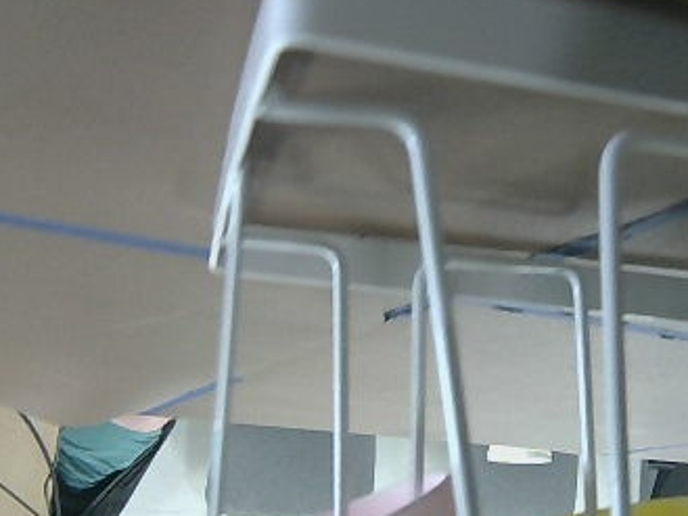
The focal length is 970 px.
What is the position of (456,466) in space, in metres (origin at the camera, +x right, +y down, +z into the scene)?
(0.017, 0.032, 0.148)

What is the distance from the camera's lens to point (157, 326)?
1.263 feet

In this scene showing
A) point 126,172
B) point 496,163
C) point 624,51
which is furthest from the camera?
point 126,172

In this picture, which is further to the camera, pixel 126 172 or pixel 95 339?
pixel 95 339

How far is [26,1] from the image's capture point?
15.8cm

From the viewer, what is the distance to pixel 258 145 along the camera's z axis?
0.675 feet

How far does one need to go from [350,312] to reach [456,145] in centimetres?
15.4

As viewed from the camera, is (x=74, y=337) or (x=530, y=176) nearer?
(x=530, y=176)

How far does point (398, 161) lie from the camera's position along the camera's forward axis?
21.0 cm

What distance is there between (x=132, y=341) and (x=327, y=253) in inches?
7.48

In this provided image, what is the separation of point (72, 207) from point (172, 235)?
0.028 meters

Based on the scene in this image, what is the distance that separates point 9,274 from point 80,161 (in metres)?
0.114

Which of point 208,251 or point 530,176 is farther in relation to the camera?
point 208,251

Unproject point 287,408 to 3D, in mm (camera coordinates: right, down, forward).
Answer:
(-34, 91, 595)

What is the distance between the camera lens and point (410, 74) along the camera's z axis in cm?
16.9

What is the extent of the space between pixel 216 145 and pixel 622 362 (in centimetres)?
9.8

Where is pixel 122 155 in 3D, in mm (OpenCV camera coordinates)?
(-47, -22, 217)

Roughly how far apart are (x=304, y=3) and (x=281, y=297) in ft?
0.676

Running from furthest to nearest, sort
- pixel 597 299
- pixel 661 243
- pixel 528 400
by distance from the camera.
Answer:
pixel 528 400 → pixel 597 299 → pixel 661 243

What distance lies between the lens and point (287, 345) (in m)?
0.412

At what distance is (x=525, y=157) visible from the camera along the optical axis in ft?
0.663

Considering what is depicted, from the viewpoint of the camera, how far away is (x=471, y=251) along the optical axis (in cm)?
26.5

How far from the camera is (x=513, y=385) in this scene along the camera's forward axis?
47.9 centimetres
